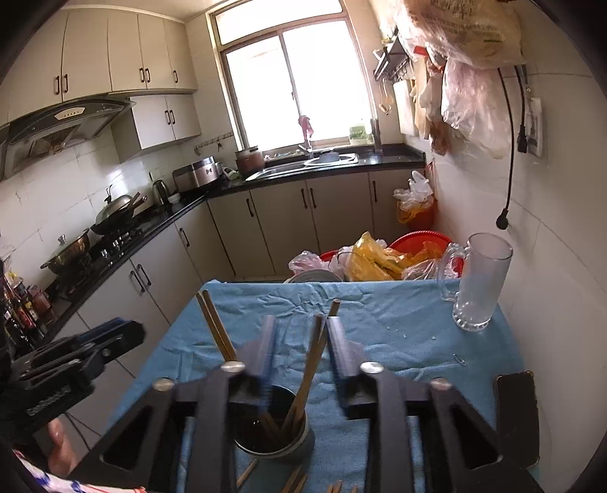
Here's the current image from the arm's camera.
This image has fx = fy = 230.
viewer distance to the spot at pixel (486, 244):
0.9 ft.
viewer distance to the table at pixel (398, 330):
1.2 ft.
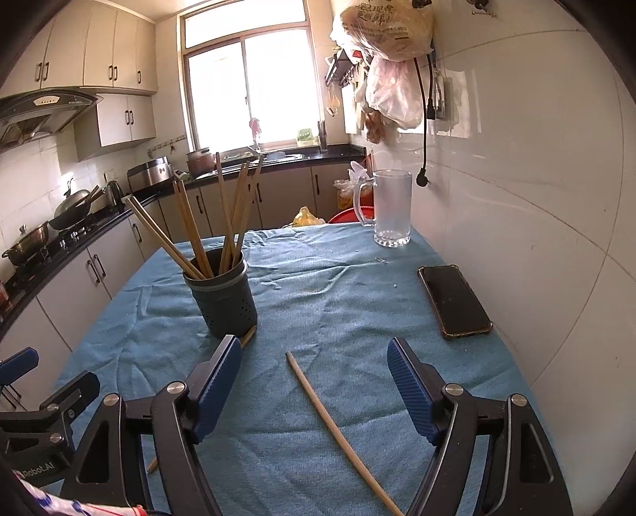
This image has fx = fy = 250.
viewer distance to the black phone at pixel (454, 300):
1.0 ft.
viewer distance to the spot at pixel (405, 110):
1.8 ft.
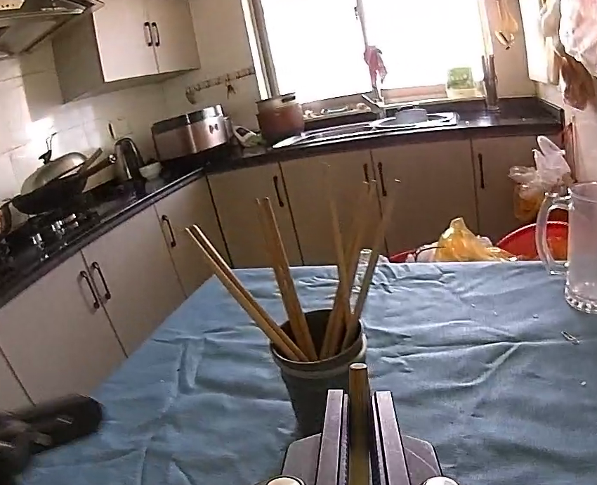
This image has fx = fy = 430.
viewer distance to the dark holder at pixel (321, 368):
1.1 ft.
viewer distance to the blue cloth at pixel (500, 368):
1.3 ft.
